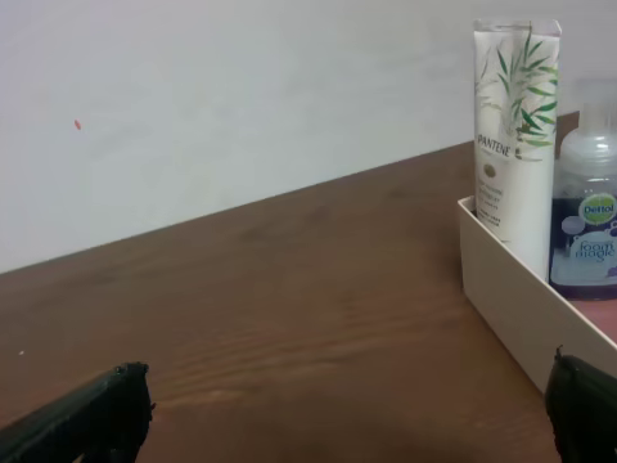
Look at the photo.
farther item, the tall white tube located at (516, 122) vs the translucent pump bottle located at (603, 207): the translucent pump bottle
point (190, 40) camera depth: 513 mm
dist the translucent pump bottle located at (603, 207) to the tall white tube located at (516, 122): 98 mm
point (40, 309)/point (406, 98) closer to camera: point (40, 309)
point (157, 202) depth from viewpoint: 602 mm
camera range to point (260, 103): 558 mm
